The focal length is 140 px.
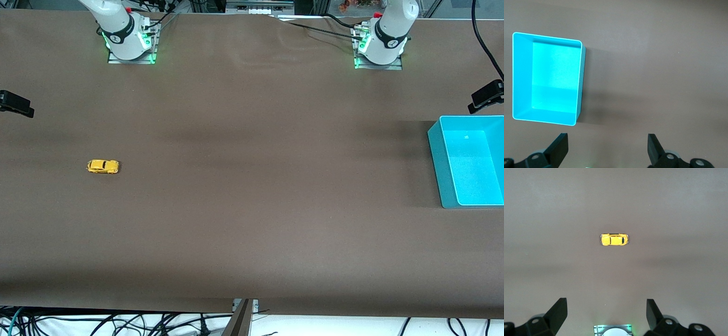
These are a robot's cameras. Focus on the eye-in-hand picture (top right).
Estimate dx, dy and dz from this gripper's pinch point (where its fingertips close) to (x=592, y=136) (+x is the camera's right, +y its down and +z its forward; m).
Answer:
(-0.102, 0.175, 0.467)

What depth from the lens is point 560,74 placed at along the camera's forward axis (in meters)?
0.575

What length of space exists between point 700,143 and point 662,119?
0.743 feet

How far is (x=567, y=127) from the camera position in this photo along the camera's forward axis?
2.036 ft

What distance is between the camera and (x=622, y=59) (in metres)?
0.570

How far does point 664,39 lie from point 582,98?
0.429 m

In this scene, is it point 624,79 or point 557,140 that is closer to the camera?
point 557,140

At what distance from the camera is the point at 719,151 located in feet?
2.143

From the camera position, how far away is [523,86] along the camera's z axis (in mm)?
530

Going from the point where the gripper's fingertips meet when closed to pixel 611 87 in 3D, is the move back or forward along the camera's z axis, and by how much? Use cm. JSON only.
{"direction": "forward", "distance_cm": 42.7}

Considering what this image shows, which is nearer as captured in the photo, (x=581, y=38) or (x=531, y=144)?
(x=581, y=38)

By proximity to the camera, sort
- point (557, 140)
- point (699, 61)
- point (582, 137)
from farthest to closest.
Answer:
point (582, 137)
point (699, 61)
point (557, 140)

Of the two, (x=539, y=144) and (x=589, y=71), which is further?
(x=539, y=144)

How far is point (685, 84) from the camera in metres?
0.592

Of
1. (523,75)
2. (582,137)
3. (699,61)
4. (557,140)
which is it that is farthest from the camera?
(582,137)

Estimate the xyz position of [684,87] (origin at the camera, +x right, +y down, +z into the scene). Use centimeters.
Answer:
(29.7, 0.8, 59.5)

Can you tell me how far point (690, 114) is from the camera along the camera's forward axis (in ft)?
2.027

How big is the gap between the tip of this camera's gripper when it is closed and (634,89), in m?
0.440

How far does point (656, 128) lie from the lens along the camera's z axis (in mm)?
628

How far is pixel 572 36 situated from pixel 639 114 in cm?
44.2

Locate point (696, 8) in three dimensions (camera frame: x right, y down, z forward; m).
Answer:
(0.318, -0.309, 0.537)

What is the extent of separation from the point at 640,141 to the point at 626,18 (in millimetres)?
545

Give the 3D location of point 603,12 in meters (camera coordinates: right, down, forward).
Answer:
(-0.053, -0.290, 0.537)

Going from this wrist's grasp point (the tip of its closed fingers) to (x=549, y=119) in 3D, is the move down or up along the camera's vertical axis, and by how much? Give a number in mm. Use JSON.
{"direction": "down", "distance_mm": 70}

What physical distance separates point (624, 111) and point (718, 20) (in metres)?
0.540

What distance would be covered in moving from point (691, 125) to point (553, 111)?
63.1 centimetres

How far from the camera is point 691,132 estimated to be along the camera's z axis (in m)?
0.634
